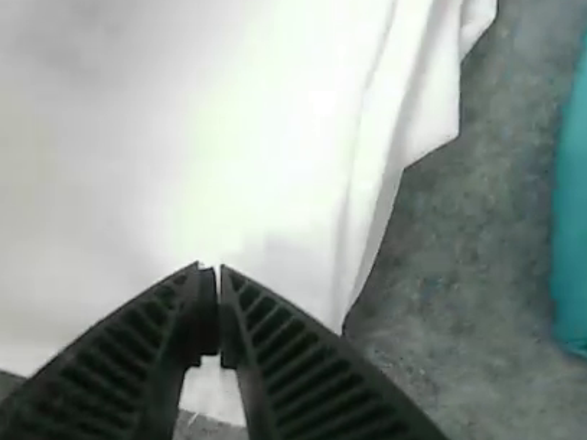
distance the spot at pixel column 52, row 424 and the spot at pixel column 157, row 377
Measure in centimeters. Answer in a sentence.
Measured in 3D, the distance from the spot at pixel column 52, row 424 to the spot at pixel column 157, row 377 is 1.7 cm.
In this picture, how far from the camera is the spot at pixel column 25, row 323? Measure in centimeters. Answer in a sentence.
Along the camera's viewing axis, the spot at pixel column 25, row 323 is 16.7 cm out.
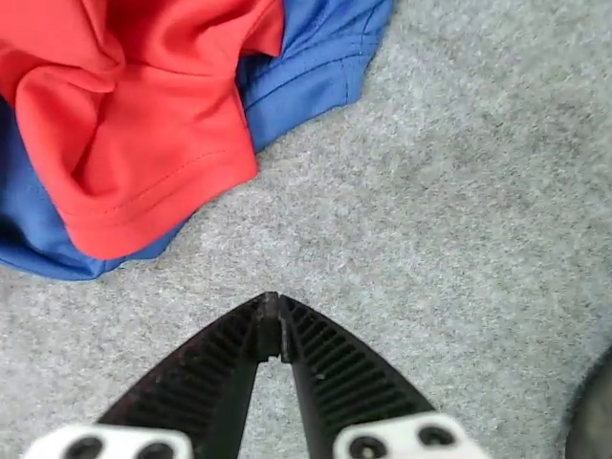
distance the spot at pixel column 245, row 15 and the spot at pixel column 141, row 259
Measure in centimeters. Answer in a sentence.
Measured in 3D, the distance from the spot at pixel column 245, row 15 to the spot at pixel column 141, row 259 is 11.6 cm.
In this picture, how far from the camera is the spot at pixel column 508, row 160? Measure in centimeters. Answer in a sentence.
Along the camera's viewing axis, the spot at pixel column 508, row 160 is 18.0 cm out.
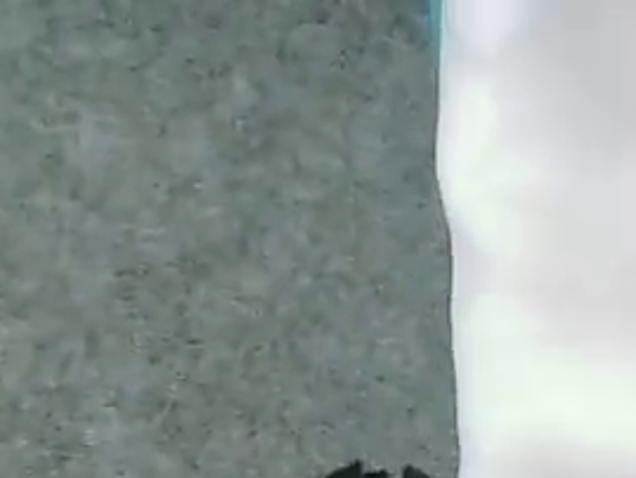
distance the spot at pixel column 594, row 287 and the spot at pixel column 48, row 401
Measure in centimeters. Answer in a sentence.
Measured in 3D, the distance from the spot at pixel column 594, row 287 to the spot at pixel column 48, row 401 is 11.8 cm.
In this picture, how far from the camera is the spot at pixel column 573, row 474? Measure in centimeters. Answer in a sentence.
Along the camera's viewing axis, the spot at pixel column 573, row 474 is 14.6 cm out.
